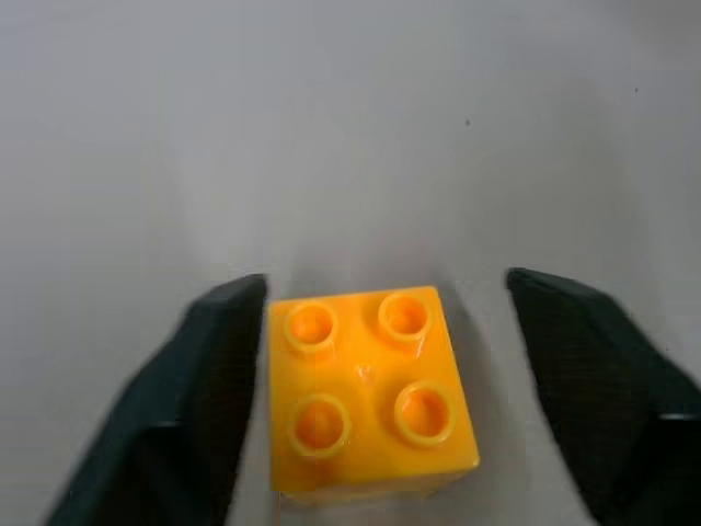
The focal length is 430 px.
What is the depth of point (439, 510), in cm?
8.9
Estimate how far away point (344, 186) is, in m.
0.149
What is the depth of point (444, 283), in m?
0.127
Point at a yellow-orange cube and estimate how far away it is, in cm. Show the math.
Position in the image: (370, 416)
Opposite edges: (271, 404), (461, 385)
Span in the image = sqrt((461 - 271)^2 + (404 - 385)^2) = 191 px
True span ≈ 3.7 cm
Depth = focal length * true span / span in the image = 430 * 3.7 / 191 = 8.3 cm
